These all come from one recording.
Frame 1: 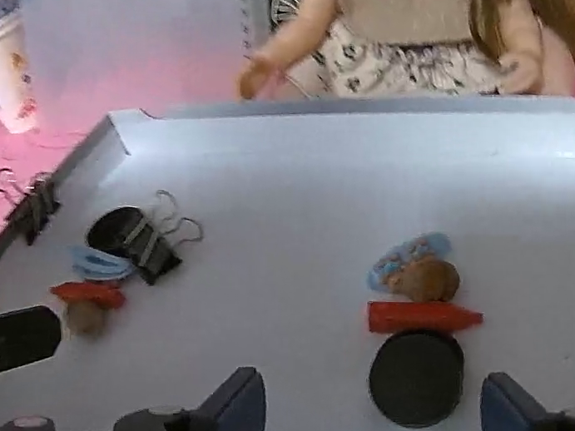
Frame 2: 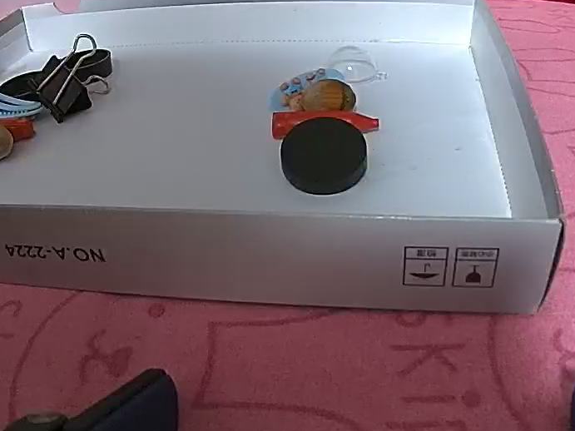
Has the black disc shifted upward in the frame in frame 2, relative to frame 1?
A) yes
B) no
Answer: A
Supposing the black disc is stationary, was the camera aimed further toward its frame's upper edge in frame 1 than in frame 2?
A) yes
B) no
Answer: A
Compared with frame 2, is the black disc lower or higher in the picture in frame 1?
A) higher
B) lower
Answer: B
